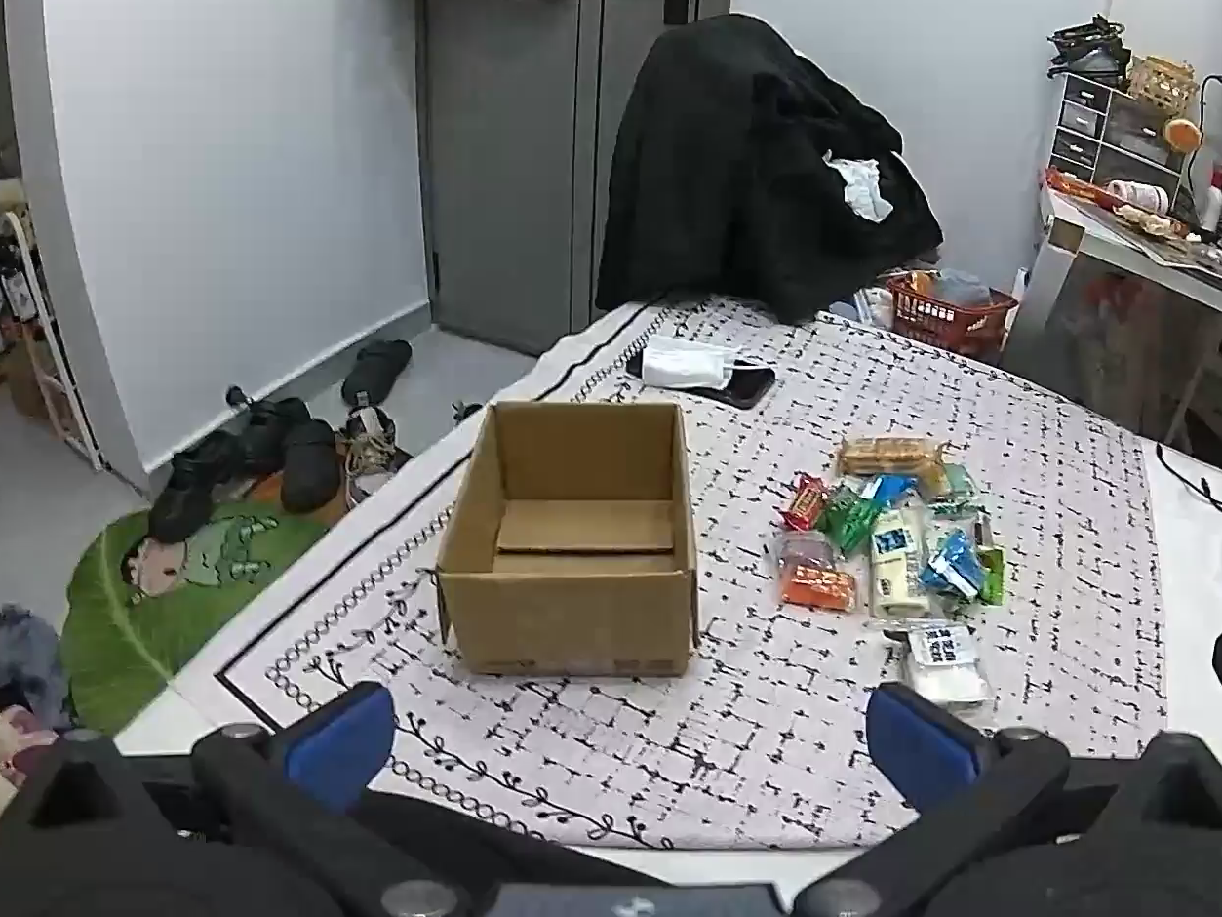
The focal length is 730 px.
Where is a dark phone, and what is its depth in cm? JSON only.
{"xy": [747, 384], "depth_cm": 74.8}
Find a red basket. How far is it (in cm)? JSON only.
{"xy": [974, 332], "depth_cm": 85.0}
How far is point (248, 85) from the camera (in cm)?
110.0
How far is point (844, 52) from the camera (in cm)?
103.7
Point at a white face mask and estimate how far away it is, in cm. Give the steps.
Pixel: (671, 363)
Edge pixels: (643, 358), (731, 373)
Size in pixels = sqrt((731 - 643)^2 + (373 - 358)^2) = 89 px
Actual size: about 9.2 cm
Distance = focal length * actual size / size in pixels = 730 * 9.2 / 89 = 75.5 cm
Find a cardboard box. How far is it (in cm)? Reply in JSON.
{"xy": [569, 547], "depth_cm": 55.9}
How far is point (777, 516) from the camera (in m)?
0.60
